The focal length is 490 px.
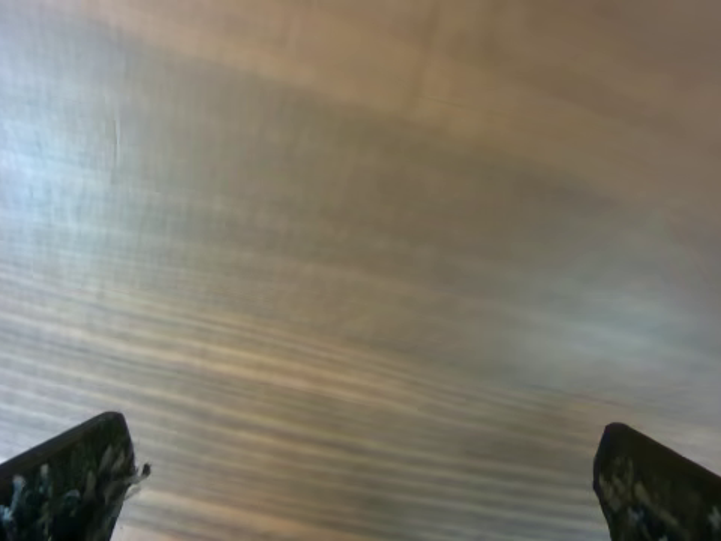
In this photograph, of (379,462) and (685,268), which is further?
(685,268)

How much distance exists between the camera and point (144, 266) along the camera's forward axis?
0.787 feet

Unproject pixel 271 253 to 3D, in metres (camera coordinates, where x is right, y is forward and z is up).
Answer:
(-0.046, 0.253, 0.009)

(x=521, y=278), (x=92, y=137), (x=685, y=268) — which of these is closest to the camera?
(x=92, y=137)

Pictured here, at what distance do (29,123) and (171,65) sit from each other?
0.072 metres

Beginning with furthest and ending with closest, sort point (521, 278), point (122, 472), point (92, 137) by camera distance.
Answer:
1. point (521, 278)
2. point (92, 137)
3. point (122, 472)

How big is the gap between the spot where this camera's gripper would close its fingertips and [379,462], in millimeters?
179

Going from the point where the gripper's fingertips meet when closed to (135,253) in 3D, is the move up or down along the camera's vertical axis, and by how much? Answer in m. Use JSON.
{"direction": "up", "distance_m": 0.042}

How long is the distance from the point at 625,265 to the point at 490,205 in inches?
3.87

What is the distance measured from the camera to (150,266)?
0.790ft

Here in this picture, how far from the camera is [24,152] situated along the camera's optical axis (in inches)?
9.10

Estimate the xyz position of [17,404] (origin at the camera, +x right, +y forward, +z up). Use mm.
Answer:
(-158, 226, -62)

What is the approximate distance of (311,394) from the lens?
0.255 metres

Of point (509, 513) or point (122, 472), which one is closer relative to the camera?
point (122, 472)

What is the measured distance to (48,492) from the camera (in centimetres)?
7.2

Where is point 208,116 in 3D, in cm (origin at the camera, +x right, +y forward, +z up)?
(-7.8, 25.0, 7.9)

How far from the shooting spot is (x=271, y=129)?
0.842 ft

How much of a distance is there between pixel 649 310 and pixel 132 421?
11.94 inches

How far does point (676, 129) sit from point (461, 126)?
0.154 meters

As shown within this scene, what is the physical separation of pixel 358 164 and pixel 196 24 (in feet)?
0.358

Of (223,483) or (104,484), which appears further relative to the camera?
(223,483)

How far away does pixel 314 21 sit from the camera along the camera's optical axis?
0.869 ft

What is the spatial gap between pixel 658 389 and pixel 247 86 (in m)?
0.304

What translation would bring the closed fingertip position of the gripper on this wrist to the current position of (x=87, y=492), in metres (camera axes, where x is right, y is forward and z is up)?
(-0.047, -0.013, -0.003)

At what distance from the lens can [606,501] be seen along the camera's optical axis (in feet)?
0.300

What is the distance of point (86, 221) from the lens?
235mm

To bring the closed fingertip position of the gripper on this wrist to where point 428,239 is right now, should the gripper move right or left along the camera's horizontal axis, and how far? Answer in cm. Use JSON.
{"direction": "right", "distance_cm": 3.7}
